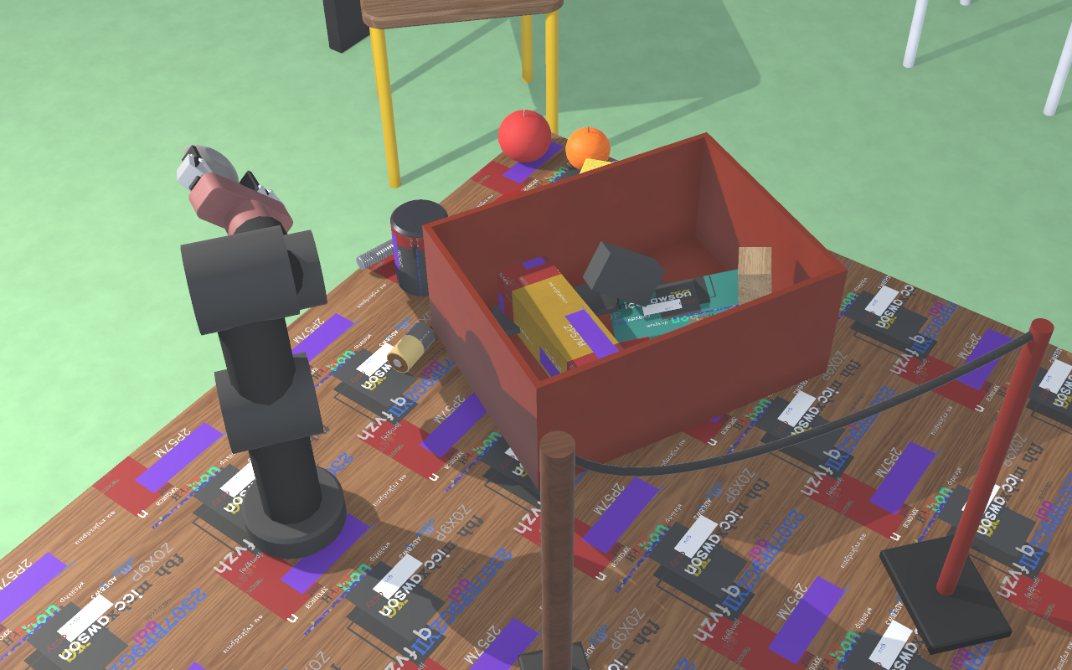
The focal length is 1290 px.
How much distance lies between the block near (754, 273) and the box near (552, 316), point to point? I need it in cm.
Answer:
24 centimeters
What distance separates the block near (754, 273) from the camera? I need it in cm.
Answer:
151 centimeters
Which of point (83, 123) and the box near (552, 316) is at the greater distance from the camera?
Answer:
point (83, 123)
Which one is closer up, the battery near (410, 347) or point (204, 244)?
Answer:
point (204, 244)
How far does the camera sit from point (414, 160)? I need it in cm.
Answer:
314 centimeters
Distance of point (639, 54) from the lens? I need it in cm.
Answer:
347 centimeters
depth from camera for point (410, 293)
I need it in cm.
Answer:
170 centimeters
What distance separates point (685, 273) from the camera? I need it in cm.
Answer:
172 centimeters
